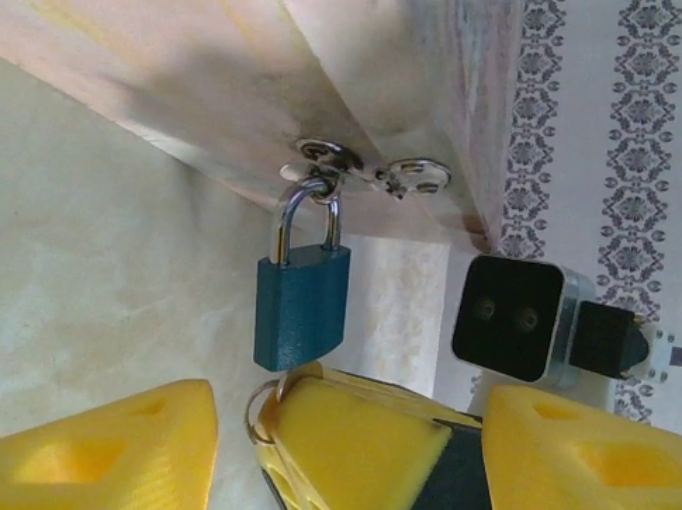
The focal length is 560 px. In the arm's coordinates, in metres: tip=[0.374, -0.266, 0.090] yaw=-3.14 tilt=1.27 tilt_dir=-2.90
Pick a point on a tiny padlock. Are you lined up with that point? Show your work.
Tiny padlock: pixel (303, 281)
Spot straight below the gripper: (17, 344)
Error right in the picture ≈ 0.027 m
Error up in the picture ≈ 0.011 m
Picture right, in the arm's axes = (cos(yaw), sin(yaw)) = (cos(-3.14), sin(-3.14)) = (-1.000, -0.002)
Picture up, in the arm's axes = (-sin(yaw), cos(yaw)) = (0.002, -1.000)
Move = error right · picture right + error up · picture up = 0.027 · (-1.000, -0.002) + 0.011 · (0.002, -1.000) = (-0.027, -0.011) m
Goal = tip + move = (0.374, -0.266) + (-0.027, -0.011) = (0.347, -0.277) m
Distance to move = √((-0.027)² + (-0.011)²) = 0.029 m
Lined up (within 0.02 m)? 0.029 ≥ 0.02, so no
